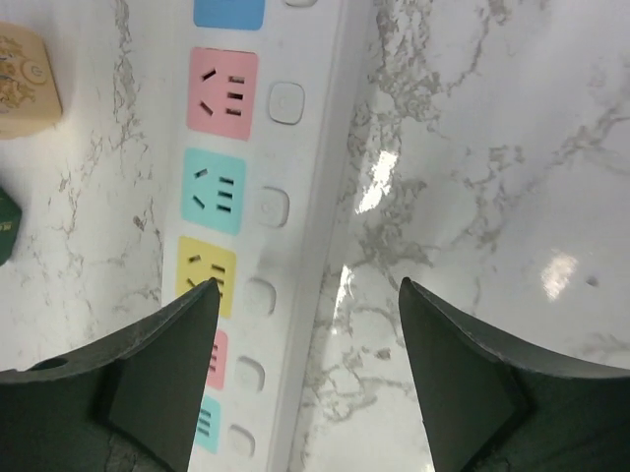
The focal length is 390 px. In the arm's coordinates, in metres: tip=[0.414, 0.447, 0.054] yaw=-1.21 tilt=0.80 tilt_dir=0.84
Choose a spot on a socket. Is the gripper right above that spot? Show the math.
Socket: at (221, 81)
Where the gripper would land: (345, 266)
Error right in the picture ≈ -0.041 m
Error up in the picture ≈ 0.083 m
Picture right, in the arm's axes = (cos(yaw), sin(yaw)) = (cos(-1.21), sin(-1.21)) = (0.353, -0.936)
Picture up, in the arm's axes = (-sin(yaw), cos(yaw)) = (0.936, 0.353)
Move = error right × picture right + error up × picture up = -0.041 × (0.353, -0.936) + 0.083 × (0.936, 0.353) = (0.063, 0.068) m
Goal = tip + move = (0.414, 0.447) + (0.063, 0.068) = (0.477, 0.515) m
Distance to move = √(0.063² + 0.068²) = 0.093 m
Lined up (within 0.02 m)? 0.093 ≥ 0.02, so no
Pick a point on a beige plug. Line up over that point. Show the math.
Beige plug: at (30, 98)
Where the gripper would land: (345, 266)
Error right in the picture ≈ -0.190 m
Error up in the picture ≈ 0.090 m
Picture right, in the arm's axes = (cos(yaw), sin(yaw)) = (cos(-1.21), sin(-1.21)) = (0.353, -0.936)
Picture up, in the arm's axes = (-sin(yaw), cos(yaw)) = (0.936, 0.353)
Move = error right × picture right + error up × picture up = -0.190 × (0.353, -0.936) + 0.090 × (0.936, 0.353) = (0.017, 0.210) m
Goal = tip + move = (0.414, 0.447) + (0.017, 0.210) = (0.431, 0.657) m
Distance to move = √(0.017² + 0.210²) = 0.211 m
Lined up before moving (within 0.02 m)? 0.211 ≥ 0.02, so no
